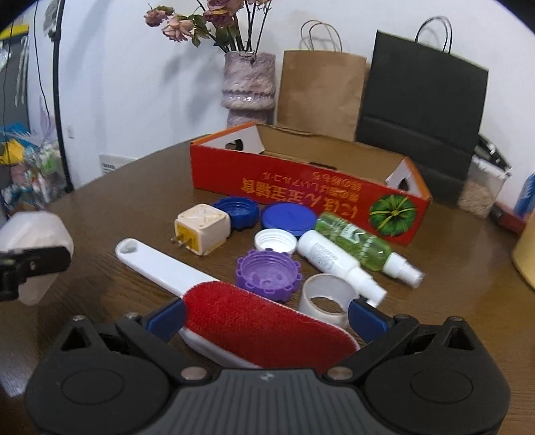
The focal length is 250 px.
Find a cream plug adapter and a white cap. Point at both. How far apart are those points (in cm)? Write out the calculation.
Cream plug adapter: pixel (204, 227), depth ≈ 22.9 cm
White cap: pixel (276, 239), depth ≈ 24.9 cm
Offset in the image plane ≈ 6.9 cm
Depth offset = 24.9 - 22.9 = 2.0 cm
Distance = √(offset in the image plane² + depth offset²) = √(6.9² + 2.0²) = 7.2 cm
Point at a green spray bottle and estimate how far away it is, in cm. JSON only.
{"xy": [358, 241], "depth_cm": 24.2}
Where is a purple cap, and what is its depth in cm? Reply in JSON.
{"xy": [269, 272], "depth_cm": 20.7}
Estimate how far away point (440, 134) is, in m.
0.377
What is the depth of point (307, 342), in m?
0.143
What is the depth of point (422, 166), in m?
0.428
